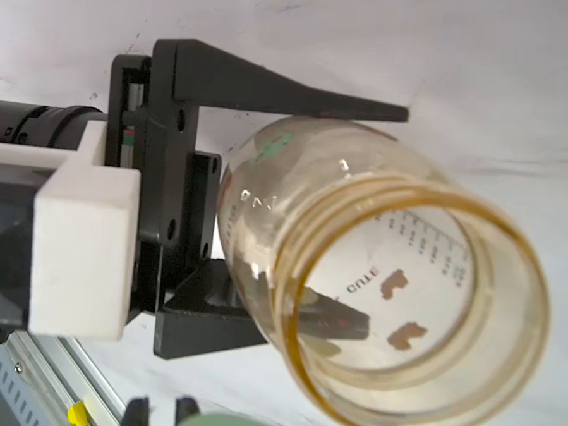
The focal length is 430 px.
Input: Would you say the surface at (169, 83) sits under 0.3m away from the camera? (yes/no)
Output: Yes
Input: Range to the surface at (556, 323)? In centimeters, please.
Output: 22.0cm
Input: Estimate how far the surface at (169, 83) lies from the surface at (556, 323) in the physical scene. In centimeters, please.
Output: 18.7cm
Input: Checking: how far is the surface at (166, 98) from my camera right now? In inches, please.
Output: 5.5in
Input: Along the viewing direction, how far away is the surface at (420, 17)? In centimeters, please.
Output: 21.7cm
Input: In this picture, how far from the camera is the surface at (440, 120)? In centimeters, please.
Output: 22.2cm
